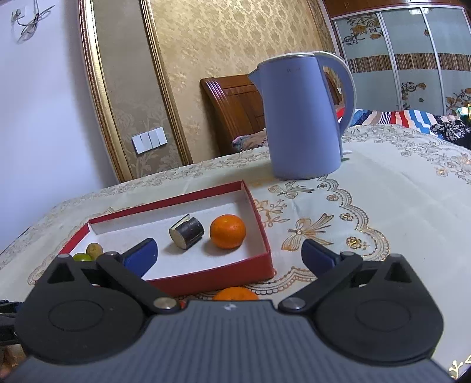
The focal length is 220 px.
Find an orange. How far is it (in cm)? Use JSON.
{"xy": [228, 228], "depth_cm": 24.9}
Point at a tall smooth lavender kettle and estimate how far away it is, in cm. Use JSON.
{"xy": [305, 132], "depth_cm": 36.8}
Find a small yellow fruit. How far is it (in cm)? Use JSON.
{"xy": [94, 249], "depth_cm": 28.7}
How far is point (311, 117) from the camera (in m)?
0.359
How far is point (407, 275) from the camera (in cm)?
5.9
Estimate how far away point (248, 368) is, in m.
0.035
